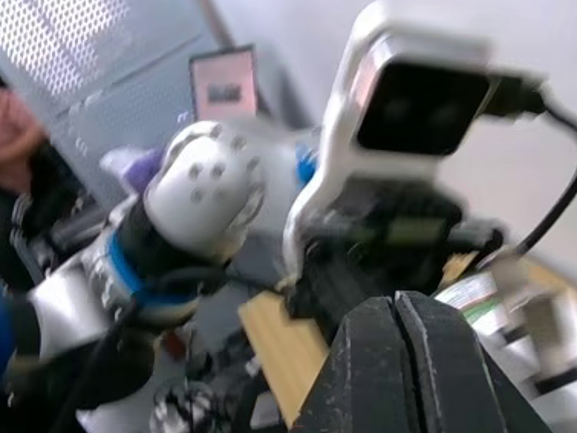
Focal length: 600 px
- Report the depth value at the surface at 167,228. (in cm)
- 32.1cm
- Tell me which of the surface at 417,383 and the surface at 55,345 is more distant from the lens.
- the surface at 55,345
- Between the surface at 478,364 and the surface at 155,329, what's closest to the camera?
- the surface at 478,364
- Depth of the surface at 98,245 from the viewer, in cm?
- 34.5cm
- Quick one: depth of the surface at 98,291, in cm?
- 34.3cm
